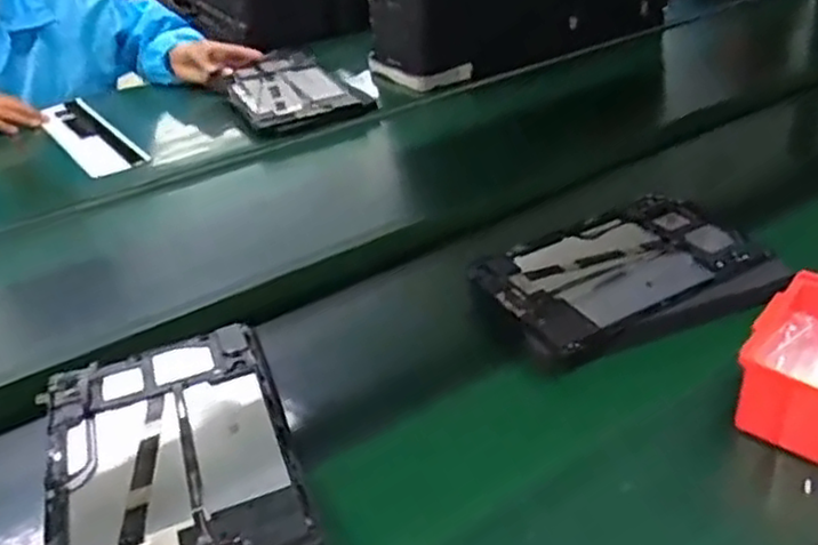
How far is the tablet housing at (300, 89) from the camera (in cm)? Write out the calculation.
Opposite edges: (245, 124), (370, 95)
Real span ≈ 18.2 cm
Span in pixels = √((370 - 245)² + (124 - 95)²) = 128 px
Focal length ≈ 770 px
Depth = focal length · real span / span in pixels = 770 · 18.2 / 128 = 109.5 cm
